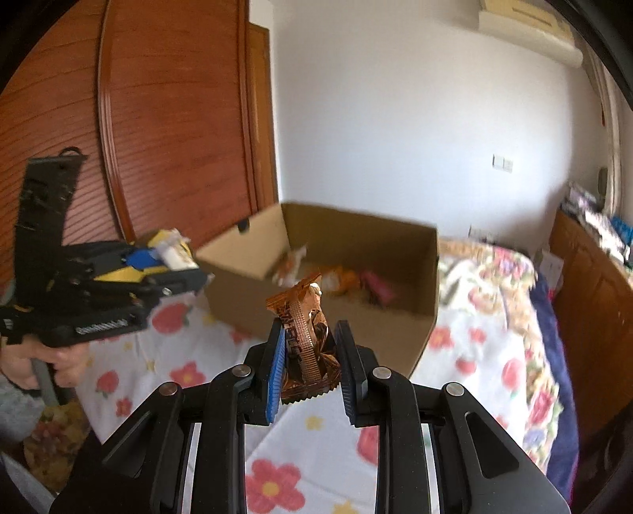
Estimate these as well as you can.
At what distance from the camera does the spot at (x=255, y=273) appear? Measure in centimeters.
41.6 centimeters.
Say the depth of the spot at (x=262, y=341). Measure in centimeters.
32.5 centimeters.
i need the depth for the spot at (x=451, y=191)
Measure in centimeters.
156.2 centimeters.
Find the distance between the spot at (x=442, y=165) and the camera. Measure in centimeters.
150.2 centimeters.
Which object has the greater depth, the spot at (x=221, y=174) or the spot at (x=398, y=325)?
The spot at (x=221, y=174).
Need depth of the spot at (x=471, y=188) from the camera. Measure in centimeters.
146.0 centimeters.
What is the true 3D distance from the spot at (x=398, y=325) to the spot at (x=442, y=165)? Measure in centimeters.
175.2 centimeters.
